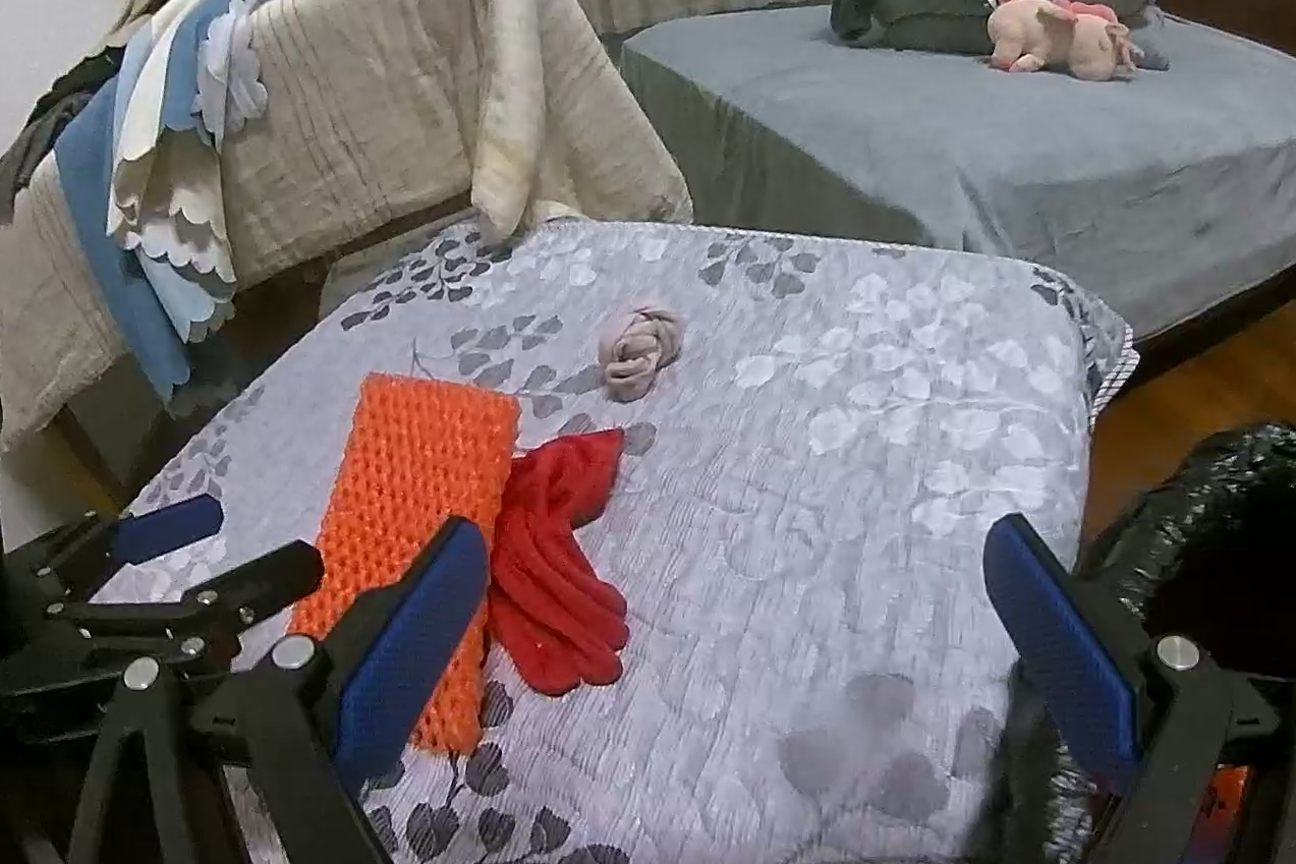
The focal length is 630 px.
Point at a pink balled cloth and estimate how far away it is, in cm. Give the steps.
Pixel: (642, 344)
Endpoints: (602, 386), (674, 314)
Size in pixels = sqrt((674 - 602)**2 + (386 - 314)**2) = 102 px
Actual size ~ 5.6 cm
Depth = focal length * actual size / size in pixels = 630 * 5.6 / 102 = 34.6 cm
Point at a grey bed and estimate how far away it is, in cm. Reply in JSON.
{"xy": [1039, 146], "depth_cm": 67.2}
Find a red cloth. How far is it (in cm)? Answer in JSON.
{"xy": [556, 553], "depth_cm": 22.8}
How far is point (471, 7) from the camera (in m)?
0.475
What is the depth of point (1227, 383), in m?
0.910
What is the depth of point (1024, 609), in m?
0.091
